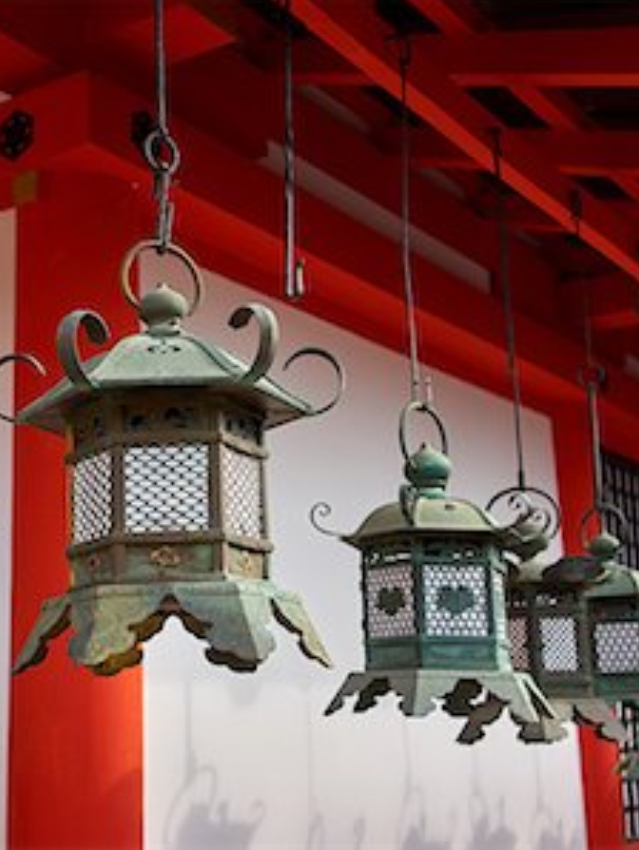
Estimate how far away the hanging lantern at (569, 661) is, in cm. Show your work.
Edge pixels: (572, 557), (607, 740)
Actual size ≈ 39.5 cm
Size in the image = √((607 - 572)² + (740 - 557)²) = 186 px
Focal length ≈ 1310 px
Distance from the camera = focal length · actual size / size in the image = 1310 · 39.5 / 186 = 278.2 cm
